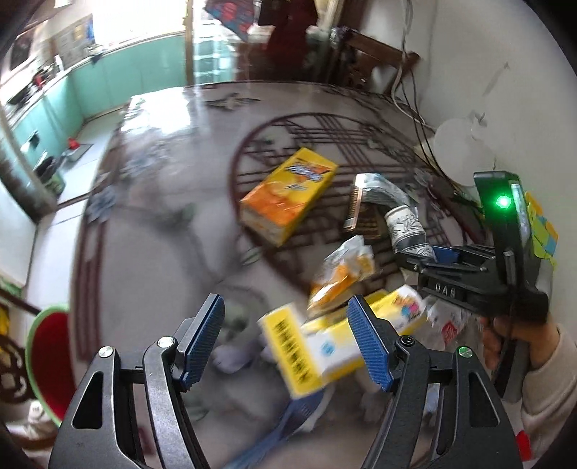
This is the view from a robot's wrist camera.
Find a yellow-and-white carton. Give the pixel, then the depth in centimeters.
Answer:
(325, 346), 15.1 centimetres
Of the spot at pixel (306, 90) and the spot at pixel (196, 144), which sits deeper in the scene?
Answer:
the spot at pixel (306, 90)
